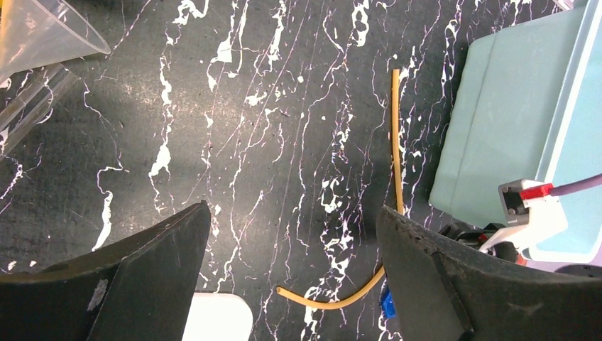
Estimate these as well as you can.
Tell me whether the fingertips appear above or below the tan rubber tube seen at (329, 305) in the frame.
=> above
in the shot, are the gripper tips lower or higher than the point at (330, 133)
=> lower
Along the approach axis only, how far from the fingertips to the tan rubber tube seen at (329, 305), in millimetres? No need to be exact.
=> 35 mm
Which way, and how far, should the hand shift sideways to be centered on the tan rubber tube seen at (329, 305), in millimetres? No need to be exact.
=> 44 mm right
